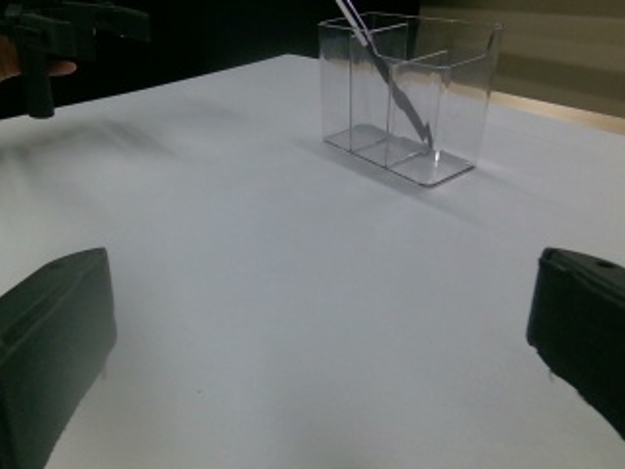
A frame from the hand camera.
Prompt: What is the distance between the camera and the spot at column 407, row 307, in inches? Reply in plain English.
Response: From where the picture was taken, the spot at column 407, row 307 is about 8.5 in away.

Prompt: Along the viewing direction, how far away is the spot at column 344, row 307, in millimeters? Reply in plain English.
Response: The spot at column 344, row 307 sits 217 mm from the camera.

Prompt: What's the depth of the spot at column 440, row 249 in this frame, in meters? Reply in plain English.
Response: The spot at column 440, row 249 has a depth from the camera of 0.253 m.

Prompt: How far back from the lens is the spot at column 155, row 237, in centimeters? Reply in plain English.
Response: Seen from the camera, the spot at column 155, row 237 lies at a depth of 27.6 cm.

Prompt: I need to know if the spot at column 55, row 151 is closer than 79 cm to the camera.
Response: yep

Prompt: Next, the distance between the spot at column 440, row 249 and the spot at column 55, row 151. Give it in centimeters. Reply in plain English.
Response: The spot at column 55, row 151 lies at a distance from the spot at column 440, row 249 of about 37.5 cm.

